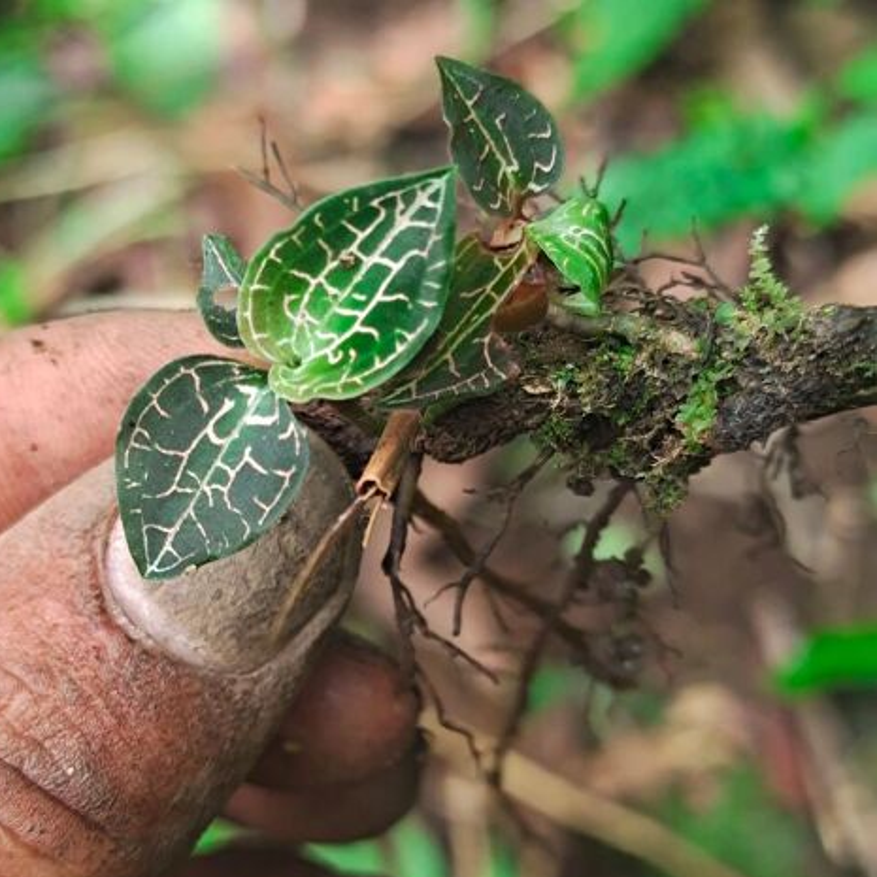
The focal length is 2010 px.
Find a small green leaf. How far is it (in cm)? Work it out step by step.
Pixel: (351, 287)
Edges: (270, 383), (453, 170)
Size in pixels = √((453 - 270)² + (383 - 170)²) = 281 px
Real size ≈ 2.1 cm
Distance from the camera = focal length · real size / size in pixels = 2010 · 2.1 / 281 = 15.0 cm
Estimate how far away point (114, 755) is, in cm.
16.8
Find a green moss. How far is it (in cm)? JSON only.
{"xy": [768, 293], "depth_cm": 16.4}
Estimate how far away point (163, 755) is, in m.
0.170
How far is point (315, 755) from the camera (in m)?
0.206
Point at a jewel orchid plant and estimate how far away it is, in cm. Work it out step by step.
Pixel: (355, 323)
Edges: (121, 519), (559, 146)
Size in pixels = √((559 - 121)² + (519 - 146)²) = 575 px
Real size ≈ 4.4 cm
Distance from the camera = focal length · real size / size in pixels = 2010 · 4.4 / 575 = 15.4 cm
